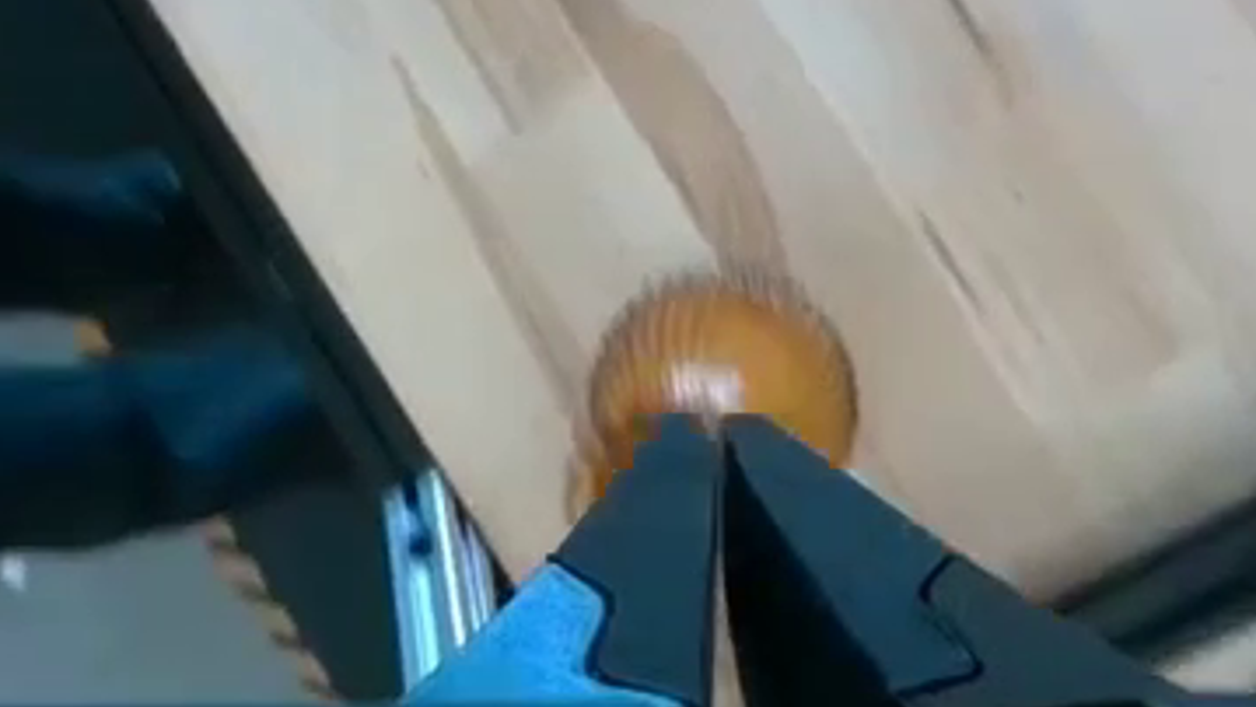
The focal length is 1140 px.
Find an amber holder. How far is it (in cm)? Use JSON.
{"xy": [718, 372], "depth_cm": 28.4}
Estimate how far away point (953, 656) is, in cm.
6.3
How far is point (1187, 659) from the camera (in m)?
0.28
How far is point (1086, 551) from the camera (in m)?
0.29
